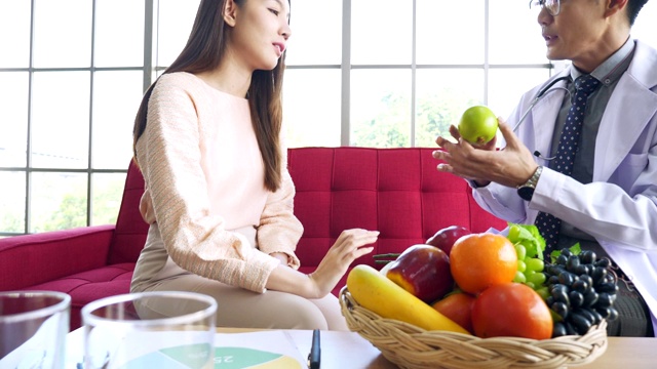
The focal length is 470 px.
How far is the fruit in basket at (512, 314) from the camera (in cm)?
55.5
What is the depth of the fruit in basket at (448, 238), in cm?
73.4
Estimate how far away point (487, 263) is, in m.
0.604
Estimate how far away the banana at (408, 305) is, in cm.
61.6
